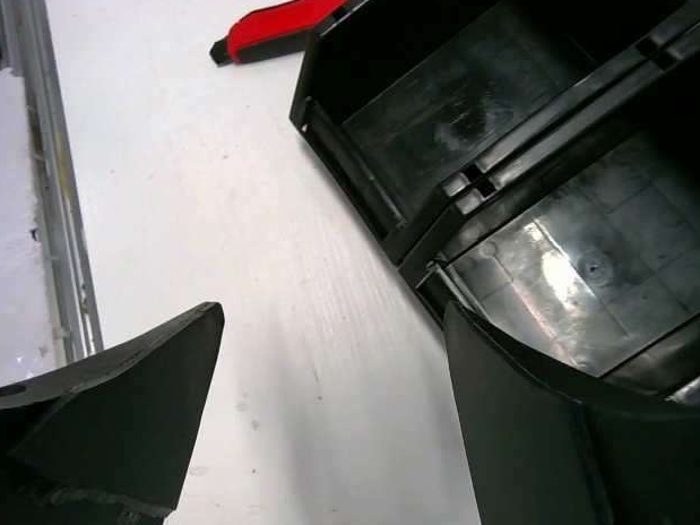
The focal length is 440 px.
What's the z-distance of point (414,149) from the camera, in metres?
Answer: Close to 0.287 m.
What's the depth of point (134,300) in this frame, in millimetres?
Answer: 329 mm from the camera.
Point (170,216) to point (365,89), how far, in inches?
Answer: About 6.7 in apart.
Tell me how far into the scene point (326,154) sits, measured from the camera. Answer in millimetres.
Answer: I'd estimate 268 mm.
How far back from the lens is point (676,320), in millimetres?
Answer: Depth: 232 mm.
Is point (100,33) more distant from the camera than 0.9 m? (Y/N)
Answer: N
